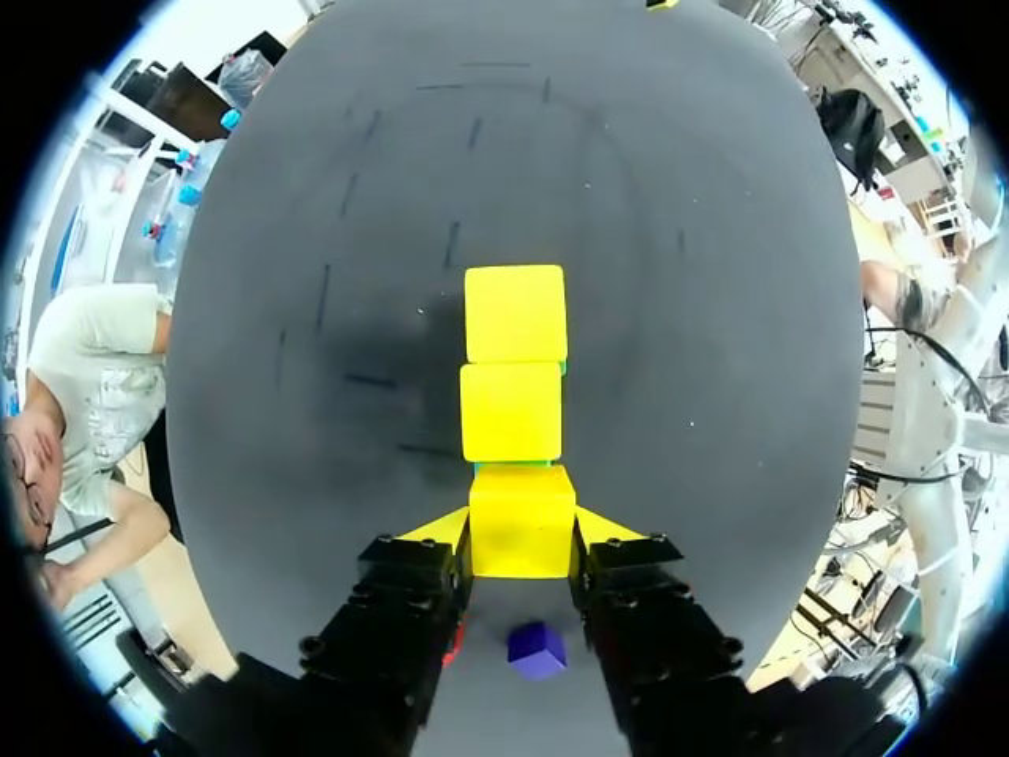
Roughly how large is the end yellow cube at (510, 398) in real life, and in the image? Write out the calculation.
Real span ≈ 3.0 cm
Endpoints: (510, 363), (510, 461)
Apparent span = 461 - 363 = 98 px
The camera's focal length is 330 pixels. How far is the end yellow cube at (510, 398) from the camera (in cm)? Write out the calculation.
Distance = focal length · real span / apparent span = 330 · 3.0 / 98 = 10.1 cm
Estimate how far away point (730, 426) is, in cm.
18.9
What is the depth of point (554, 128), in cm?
18.0
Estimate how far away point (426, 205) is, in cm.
18.3
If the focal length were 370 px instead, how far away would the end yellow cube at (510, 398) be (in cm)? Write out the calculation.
Distance = focal length · real span / apparent span = 370 · 3.0 / 98 = 11.3 cm
